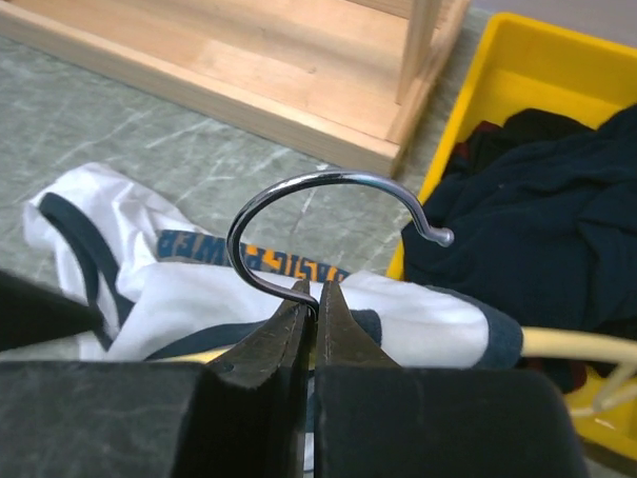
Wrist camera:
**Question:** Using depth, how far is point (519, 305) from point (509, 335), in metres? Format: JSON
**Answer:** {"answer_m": 0.139}

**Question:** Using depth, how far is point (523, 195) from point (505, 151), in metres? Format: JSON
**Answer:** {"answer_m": 0.065}

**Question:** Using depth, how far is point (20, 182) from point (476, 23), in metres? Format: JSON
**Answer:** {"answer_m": 0.559}

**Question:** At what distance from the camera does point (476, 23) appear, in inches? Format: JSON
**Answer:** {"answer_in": 19.7}

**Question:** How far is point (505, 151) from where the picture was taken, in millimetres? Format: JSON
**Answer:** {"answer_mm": 393}

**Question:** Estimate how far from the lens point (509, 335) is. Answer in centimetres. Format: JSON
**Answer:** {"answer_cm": 16.5}

